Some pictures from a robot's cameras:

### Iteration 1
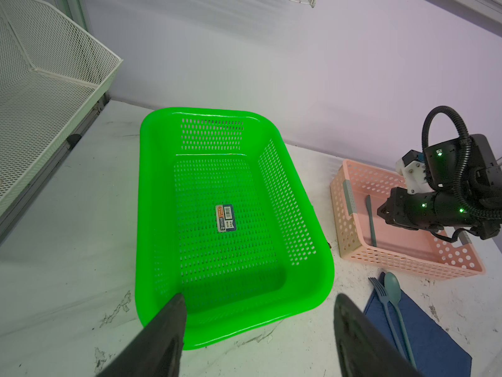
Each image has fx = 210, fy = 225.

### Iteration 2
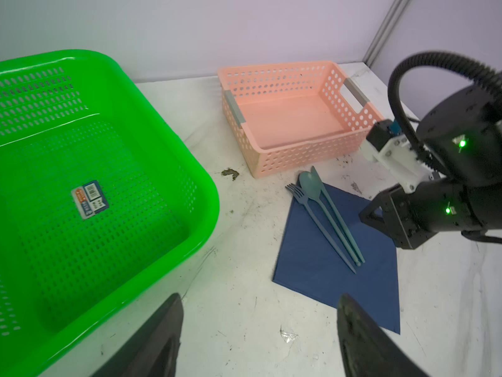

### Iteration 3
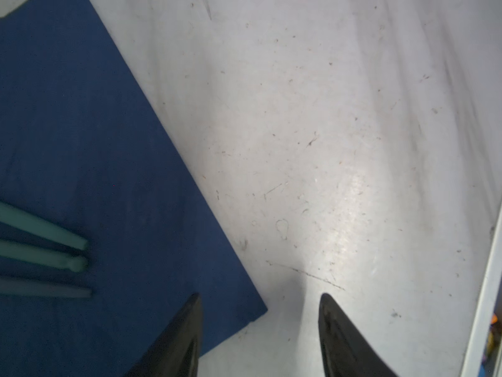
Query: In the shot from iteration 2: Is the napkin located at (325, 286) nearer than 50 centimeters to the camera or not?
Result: yes
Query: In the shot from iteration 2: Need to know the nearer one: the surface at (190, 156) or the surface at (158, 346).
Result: the surface at (158, 346)

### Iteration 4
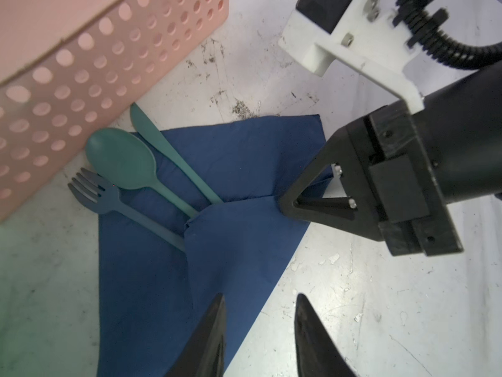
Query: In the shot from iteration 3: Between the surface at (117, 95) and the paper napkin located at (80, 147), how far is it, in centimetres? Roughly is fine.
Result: around 3 centimeters
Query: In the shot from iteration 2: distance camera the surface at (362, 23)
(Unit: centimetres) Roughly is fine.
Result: around 61 centimeters
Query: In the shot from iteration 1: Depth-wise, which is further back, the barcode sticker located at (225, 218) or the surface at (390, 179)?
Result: the surface at (390, 179)
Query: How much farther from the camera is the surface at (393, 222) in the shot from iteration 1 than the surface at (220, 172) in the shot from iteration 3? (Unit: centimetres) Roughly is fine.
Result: 28 centimeters
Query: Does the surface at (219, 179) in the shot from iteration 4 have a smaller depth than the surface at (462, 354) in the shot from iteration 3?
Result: no
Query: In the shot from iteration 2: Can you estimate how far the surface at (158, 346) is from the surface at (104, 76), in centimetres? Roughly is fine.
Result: around 41 centimeters
